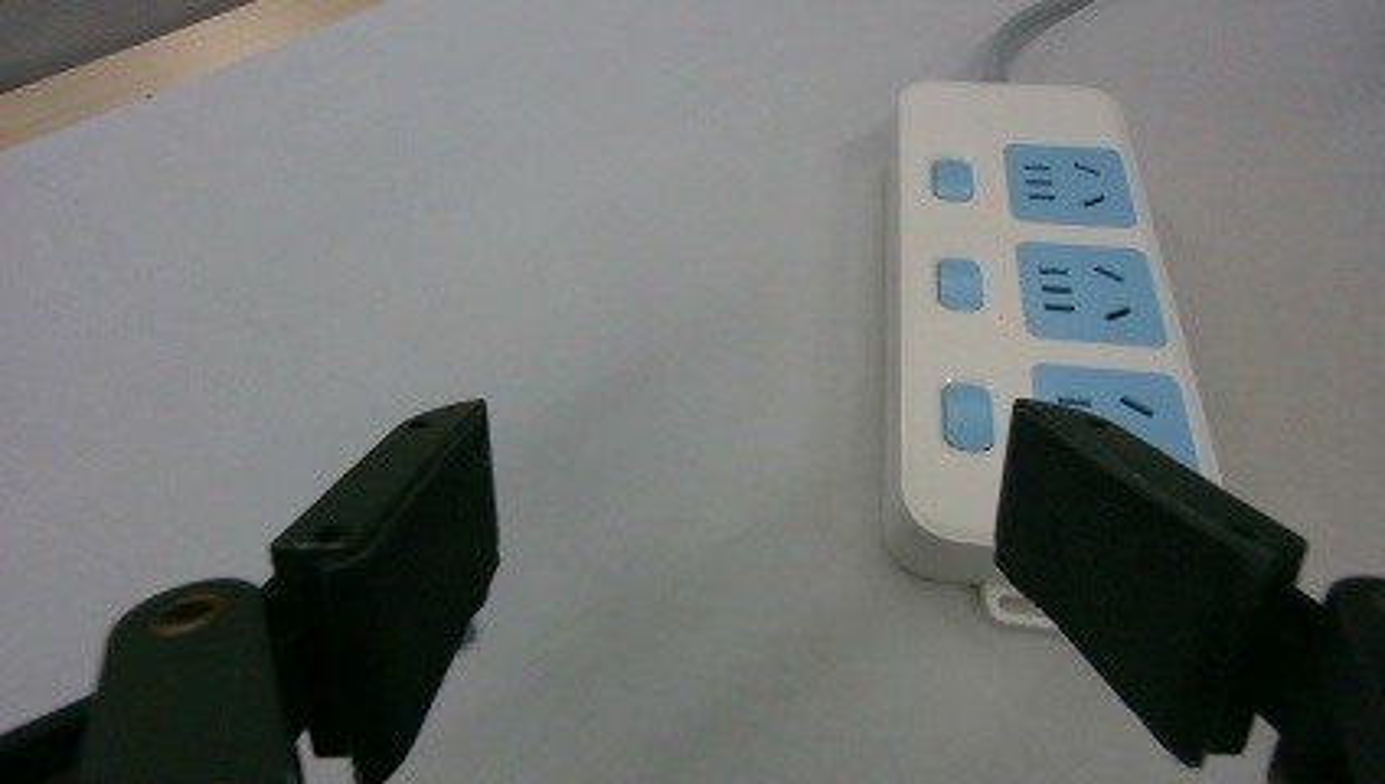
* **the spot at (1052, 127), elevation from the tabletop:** 3.0 cm
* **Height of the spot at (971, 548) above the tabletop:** 2.1 cm
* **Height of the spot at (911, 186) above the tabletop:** 2.7 cm
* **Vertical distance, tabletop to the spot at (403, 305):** 0.0 cm
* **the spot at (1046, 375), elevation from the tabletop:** 2.8 cm
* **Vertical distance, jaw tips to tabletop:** 8.0 cm
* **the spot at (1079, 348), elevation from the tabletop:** 2.9 cm
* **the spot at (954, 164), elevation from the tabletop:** 2.9 cm
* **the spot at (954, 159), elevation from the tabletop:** 2.8 cm
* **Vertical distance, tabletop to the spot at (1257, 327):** 0.0 cm
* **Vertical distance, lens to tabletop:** 18.0 cm
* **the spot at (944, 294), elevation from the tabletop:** 2.8 cm
